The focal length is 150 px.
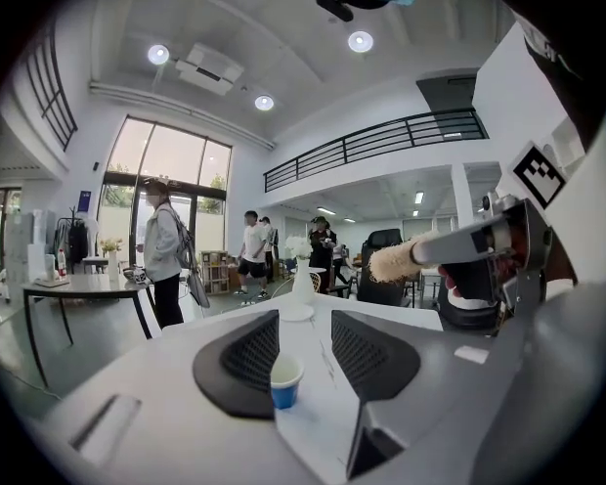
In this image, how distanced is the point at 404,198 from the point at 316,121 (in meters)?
3.501

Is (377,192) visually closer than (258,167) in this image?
Yes

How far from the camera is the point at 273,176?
4683 mm

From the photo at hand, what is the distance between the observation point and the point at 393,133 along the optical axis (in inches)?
94.63

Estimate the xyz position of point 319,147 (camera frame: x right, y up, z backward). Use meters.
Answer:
(0.429, 2.529, -3.489)

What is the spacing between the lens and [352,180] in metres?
2.914

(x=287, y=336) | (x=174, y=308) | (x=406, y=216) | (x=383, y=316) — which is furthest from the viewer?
(x=406, y=216)

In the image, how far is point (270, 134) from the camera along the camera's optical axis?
458.8cm

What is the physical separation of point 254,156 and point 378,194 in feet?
13.992

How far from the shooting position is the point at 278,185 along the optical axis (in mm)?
4532

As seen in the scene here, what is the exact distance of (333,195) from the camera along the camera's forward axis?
4.305m

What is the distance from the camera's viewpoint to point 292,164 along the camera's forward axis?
13.621ft

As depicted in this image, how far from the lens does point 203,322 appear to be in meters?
0.413

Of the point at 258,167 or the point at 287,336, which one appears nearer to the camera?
the point at 287,336

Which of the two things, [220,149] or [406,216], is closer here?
[220,149]

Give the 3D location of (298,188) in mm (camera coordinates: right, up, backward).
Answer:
(-119, 1471, -3844)

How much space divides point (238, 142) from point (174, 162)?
2.136m

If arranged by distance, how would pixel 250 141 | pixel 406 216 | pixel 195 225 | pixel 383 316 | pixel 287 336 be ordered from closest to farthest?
1. pixel 287 336
2. pixel 383 316
3. pixel 195 225
4. pixel 250 141
5. pixel 406 216

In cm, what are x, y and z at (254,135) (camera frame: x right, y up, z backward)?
(-160.5, 355.2, -411.4)

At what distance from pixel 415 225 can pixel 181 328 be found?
7.145 m

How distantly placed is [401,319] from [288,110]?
5621 mm

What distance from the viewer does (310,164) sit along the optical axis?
3702mm

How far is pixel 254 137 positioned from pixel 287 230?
3.603 meters
